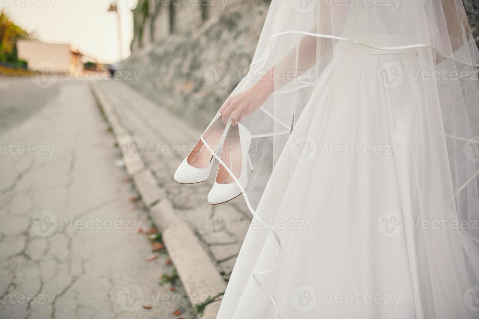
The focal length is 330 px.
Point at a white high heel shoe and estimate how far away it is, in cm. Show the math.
Position in the image: (235, 164)
Opposite edges: (222, 201), (243, 125)
Span in the image = √((243 − 222)² + (201 − 125)²) = 79 px
Physical span ≈ 20.0 cm
Distance from the camera = focal length × physical span ÷ span in the image = 330 × 20.0 ÷ 79 = 83.5 cm
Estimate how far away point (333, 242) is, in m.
0.78
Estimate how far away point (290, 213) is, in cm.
79.5
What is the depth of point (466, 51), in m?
0.83
